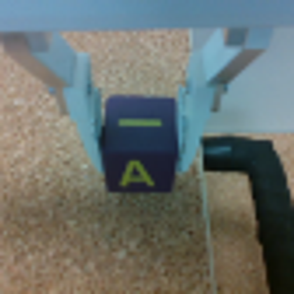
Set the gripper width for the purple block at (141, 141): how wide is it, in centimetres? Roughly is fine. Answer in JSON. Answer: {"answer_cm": 3}
